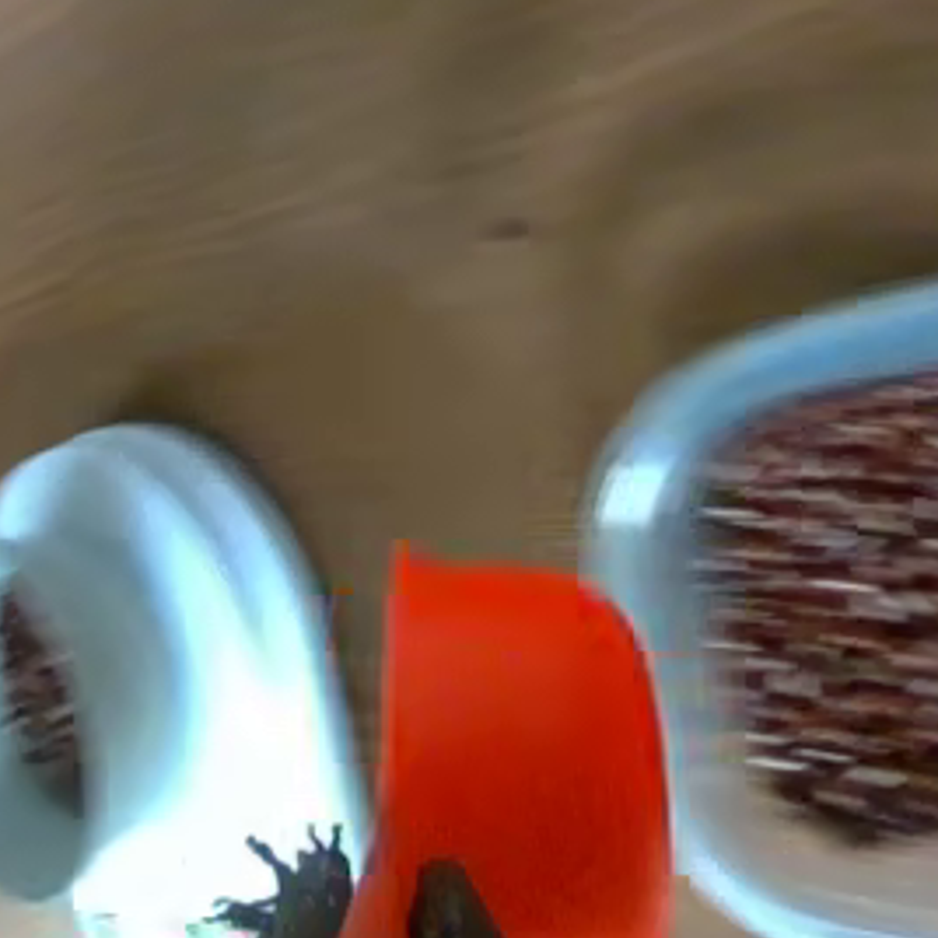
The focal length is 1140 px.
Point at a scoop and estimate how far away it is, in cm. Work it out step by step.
Position in the image: (523, 764)
Opposite edges: (377, 840), (666, 894)
Span in pixels = sqrt((666 - 377)**2 + (894 - 840)**2) = 294 px
True span ~ 2.9 cm
Distance from the camera = focal length * true span / span in pixels = 1140 * 2.9 / 294 = 11.2 cm
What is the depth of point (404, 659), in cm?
11.7
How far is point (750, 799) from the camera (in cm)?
23.2
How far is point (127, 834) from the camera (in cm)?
33.6
